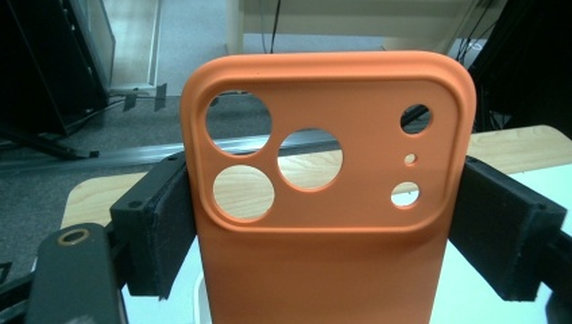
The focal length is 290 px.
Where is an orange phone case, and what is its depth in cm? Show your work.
Pixel: (332, 261)
Edges: (192, 186), (456, 186)
Size in pixels = 456 - 192 = 264 px
True size ≈ 6.9 cm
Depth = focal length × true size / size in pixels = 290 × 6.9 / 264 = 7.6 cm
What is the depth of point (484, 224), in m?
0.069
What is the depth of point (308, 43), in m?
2.072
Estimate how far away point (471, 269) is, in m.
0.313
